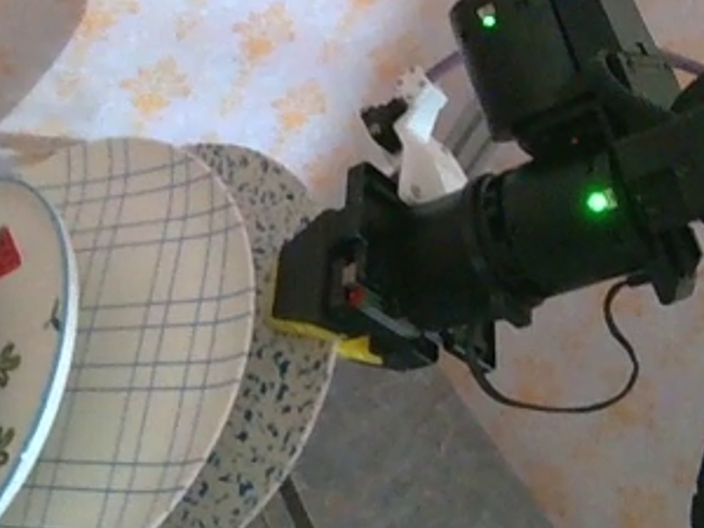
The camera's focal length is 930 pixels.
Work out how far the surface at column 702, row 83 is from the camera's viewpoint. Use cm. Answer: About 31.9 centimeters.
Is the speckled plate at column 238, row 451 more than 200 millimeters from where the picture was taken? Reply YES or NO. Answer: YES
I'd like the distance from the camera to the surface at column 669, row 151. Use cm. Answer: Looks like 31.8 centimeters.
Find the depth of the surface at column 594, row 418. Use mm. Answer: I'd say 840 millimeters.
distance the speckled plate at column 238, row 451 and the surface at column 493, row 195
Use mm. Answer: My estimate is 178 millimeters.
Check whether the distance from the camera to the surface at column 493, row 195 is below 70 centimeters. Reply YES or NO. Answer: YES
